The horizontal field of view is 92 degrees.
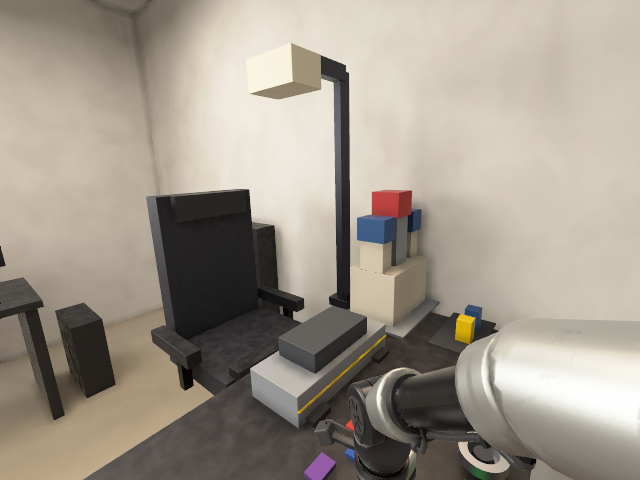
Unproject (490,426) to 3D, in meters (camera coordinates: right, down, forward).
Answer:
(0.101, 0.110, 0.181)

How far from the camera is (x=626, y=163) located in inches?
36.79

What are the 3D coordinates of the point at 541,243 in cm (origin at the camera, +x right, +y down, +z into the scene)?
(80.2, 1.3, 111.1)

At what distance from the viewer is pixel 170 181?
283.7 cm

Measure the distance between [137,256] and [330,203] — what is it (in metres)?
2.219

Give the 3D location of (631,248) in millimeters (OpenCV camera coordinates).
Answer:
(978, 27, 964)

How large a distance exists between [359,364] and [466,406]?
2.632 ft

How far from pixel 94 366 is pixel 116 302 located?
3.477 feet

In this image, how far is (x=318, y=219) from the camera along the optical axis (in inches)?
69.72

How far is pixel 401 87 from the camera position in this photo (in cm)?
132.3

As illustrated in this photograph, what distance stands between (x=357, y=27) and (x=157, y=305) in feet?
9.885

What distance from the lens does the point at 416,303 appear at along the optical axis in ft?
4.408

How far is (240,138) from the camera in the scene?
2.077 meters

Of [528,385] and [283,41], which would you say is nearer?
[528,385]

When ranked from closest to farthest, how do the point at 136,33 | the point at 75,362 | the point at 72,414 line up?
the point at 72,414, the point at 75,362, the point at 136,33

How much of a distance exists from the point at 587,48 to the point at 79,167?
3200mm

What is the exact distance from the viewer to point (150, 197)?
1304mm

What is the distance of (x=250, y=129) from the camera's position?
1.995m

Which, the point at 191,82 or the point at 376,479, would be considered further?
the point at 191,82

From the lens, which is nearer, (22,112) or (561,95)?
(561,95)

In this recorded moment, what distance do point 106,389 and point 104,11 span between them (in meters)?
2.909

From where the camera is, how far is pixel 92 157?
2570 mm

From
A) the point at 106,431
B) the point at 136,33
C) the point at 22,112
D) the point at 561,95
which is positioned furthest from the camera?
the point at 136,33
